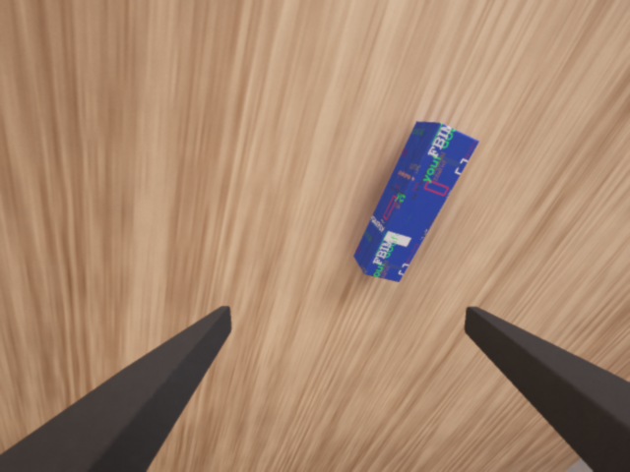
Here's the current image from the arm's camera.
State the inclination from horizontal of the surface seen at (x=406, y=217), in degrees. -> Approximately 0 degrees
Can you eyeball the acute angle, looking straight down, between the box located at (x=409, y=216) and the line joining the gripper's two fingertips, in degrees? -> Approximately 69 degrees
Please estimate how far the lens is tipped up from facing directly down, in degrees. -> Approximately 27 degrees
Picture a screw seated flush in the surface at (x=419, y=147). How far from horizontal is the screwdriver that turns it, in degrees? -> Approximately 0 degrees
